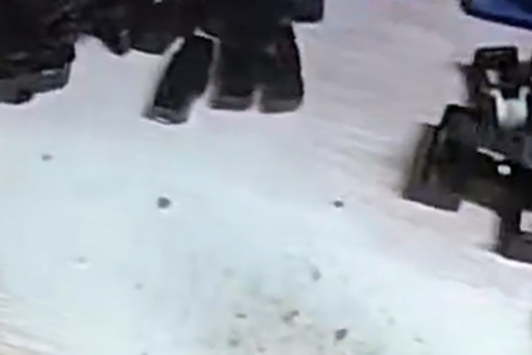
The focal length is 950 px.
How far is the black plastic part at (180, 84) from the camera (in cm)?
48.6
